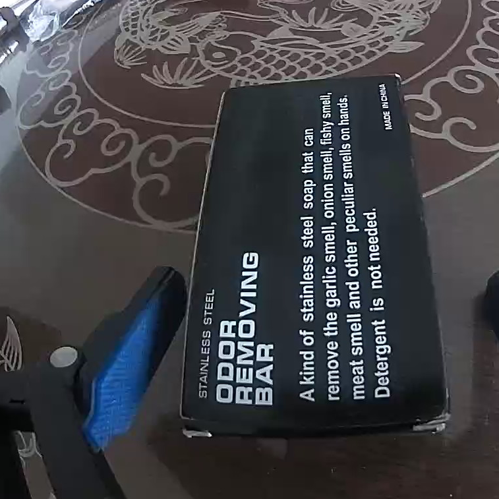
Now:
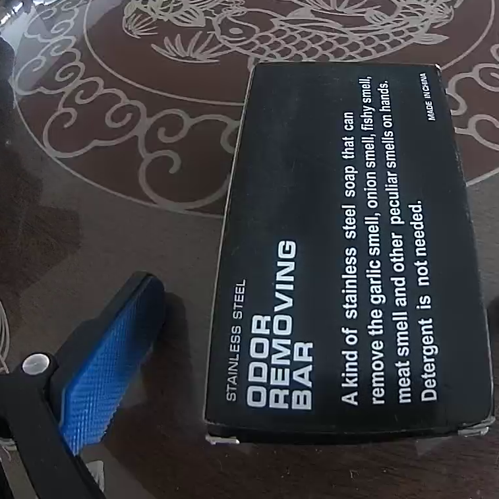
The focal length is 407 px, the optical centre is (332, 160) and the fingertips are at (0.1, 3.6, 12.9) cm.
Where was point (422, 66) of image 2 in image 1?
[383, 77]
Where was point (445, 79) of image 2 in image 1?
[417, 86]
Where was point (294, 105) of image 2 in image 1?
[259, 125]
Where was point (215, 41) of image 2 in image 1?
[199, 67]
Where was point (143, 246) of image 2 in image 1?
[138, 264]
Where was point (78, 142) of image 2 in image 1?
[77, 171]
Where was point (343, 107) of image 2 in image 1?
[304, 125]
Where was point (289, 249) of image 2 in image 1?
[253, 260]
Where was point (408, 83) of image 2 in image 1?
[367, 95]
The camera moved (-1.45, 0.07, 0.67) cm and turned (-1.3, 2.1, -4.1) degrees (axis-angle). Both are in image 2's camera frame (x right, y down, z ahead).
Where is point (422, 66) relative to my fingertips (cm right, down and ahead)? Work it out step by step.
Match in image 1: (383, 77)
Lens distortion: small
With the camera's turn undone = (383, 77) rotated by (1.3, -2.1, 4.1) degrees = (374, 71)
Parallax in x = 374 − 422 = -48 px
Pixels from centre = 374 − 332 = 42 px
Depth = (focal length × move right − pixels from centre × move ahead) / parallax = (407 × (-1.45) − 42 × 0.67) / (-48) = (-590.15 − 28.14) / (-48) = -618.29 / (-48) = 12.9 cm
Right of the camera ≈ 3.0 cm
Down from the camera ≈ -3.1 cm
From the fingertips = (right, down, depth) − fingertips = (3.0, -3.1, 12.9) − (0.1, 3.6, 12.9) = (2.9, -6.7, 0.0) cm
Would the fingertips close on that exact spot? no
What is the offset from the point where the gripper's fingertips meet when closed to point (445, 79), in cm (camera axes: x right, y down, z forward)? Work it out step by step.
Match in image 1: (417, 86)
Lens distortion: small
With the camera's turn undone = (417, 86) rotated by (1.3, -2.1, 4.1) degrees = (407, 83)
Parallax in x = 407 − 445 = -38 px
Pixels from centre = 407 − 332 = 75 px
Depth = (focal length × move right − pixels from centre × move ahead) / parallax = (407 × (-1.45) − 75 × 0.67) / (-38) = (-590.15 − 50.25) / (-38) = -640.4 / (-38) = 16.9 cm
Right of the camera ≈ 4.9 cm
Down from the camera ≈ -3.5 cm
From the fingertips = (right, down, depth) − fingertips = (4.9, -3.5, 16.9) − (0.1, 3.6, 12.9) = (4.8, -7.1, 4.0) cm
Would the fingertips close on that exact spot? no
